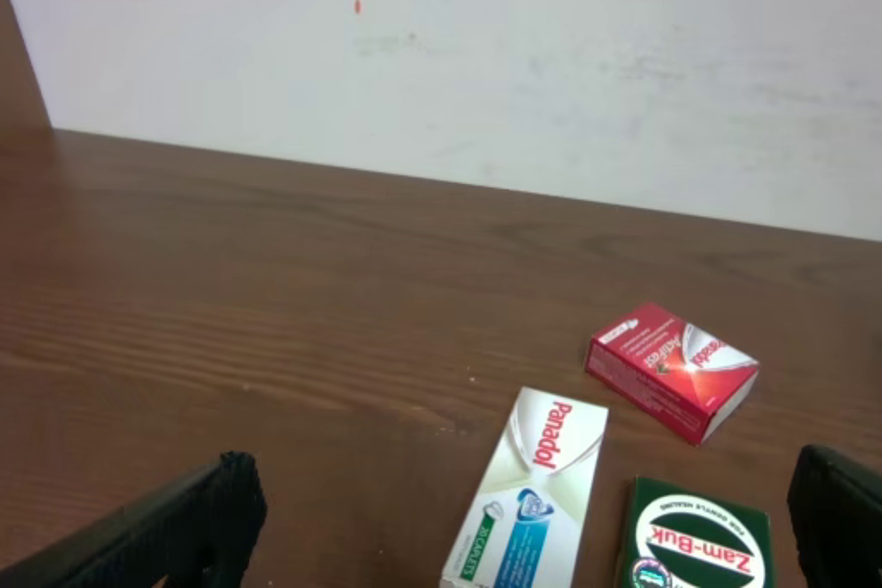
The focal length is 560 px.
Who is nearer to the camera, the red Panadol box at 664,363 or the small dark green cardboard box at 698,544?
small dark green cardboard box
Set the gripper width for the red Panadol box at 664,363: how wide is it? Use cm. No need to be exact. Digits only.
9
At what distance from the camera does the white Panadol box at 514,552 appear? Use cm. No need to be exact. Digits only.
23
